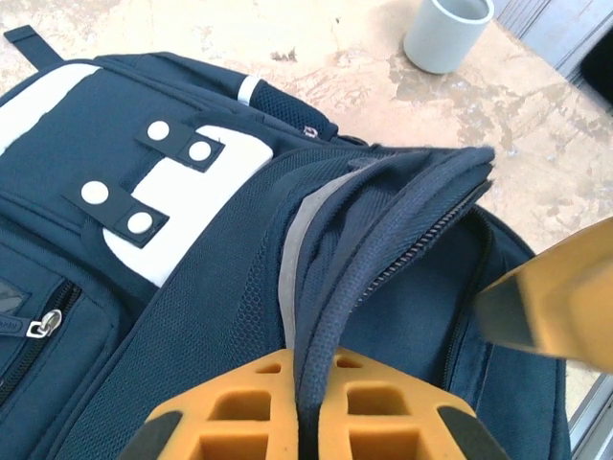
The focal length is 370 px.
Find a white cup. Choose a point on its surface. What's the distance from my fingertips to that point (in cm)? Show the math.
Where the fingertips would meet: pixel (305, 363), depth ≈ 9.4 cm
White cup: pixel (445, 29), depth ≈ 39.0 cm
Ahead = object depth - fingertip depth = 39.0 - 9.4 = 29.6 cm
Right of the fingertips ≈ 15.0 cm
Down from the fingertips ≈ -24.3 cm
Total distance = √(ahead² + right² + down²) = √(29.6² + 15.0² + (-24.3)²) = 41.1 cm
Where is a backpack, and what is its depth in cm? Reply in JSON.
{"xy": [196, 227], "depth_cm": 21.7}
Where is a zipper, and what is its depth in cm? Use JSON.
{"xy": [36, 331], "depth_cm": 18.5}
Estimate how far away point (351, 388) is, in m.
0.070
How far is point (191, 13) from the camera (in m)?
0.417
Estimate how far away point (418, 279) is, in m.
0.197
